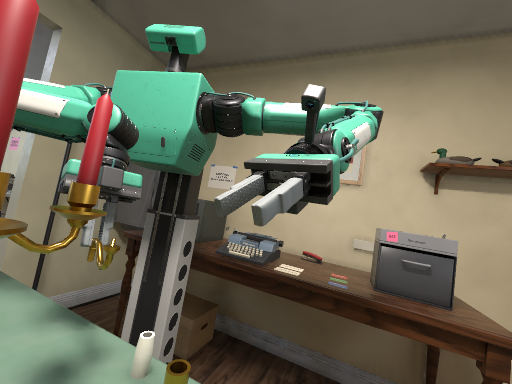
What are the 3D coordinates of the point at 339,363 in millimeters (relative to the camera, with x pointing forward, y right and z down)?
(1513, 570, 1171)

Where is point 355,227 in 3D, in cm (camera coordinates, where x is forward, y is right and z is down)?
(159.9, 71.8, 25.6)

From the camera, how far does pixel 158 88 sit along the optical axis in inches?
27.95

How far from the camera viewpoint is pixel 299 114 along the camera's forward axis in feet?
2.10

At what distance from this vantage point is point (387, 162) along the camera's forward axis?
158.0cm

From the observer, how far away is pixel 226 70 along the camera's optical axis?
2.24 metres

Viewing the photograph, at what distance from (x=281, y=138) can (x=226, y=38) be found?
965 millimetres

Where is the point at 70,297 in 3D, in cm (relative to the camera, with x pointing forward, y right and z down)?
(183.2, -153.4, 87.2)

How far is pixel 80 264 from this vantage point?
1.88 m

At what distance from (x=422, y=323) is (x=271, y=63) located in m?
2.14

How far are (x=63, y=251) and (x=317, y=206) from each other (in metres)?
2.04

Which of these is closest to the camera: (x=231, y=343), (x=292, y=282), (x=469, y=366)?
(x=292, y=282)

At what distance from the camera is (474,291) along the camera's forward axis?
131.2 cm

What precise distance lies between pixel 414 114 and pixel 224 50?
1662mm

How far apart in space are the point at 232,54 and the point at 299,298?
2.10m

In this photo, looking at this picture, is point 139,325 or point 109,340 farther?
point 139,325

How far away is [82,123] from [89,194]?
0.22 meters

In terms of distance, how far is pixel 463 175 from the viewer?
4.619 feet

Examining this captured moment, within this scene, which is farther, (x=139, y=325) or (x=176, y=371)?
(x=139, y=325)

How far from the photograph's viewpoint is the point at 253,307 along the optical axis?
1.80 meters

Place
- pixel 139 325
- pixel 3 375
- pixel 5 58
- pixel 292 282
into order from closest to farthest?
pixel 5 58, pixel 3 375, pixel 139 325, pixel 292 282

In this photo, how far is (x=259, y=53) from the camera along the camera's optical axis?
2.00m
